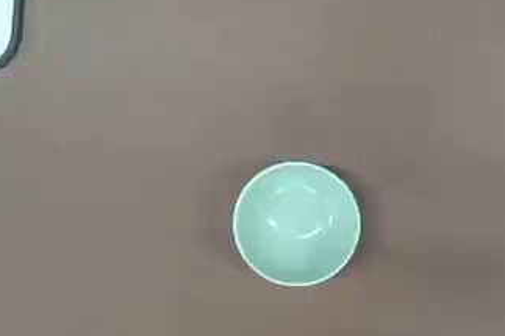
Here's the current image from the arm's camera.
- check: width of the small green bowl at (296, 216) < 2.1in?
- no
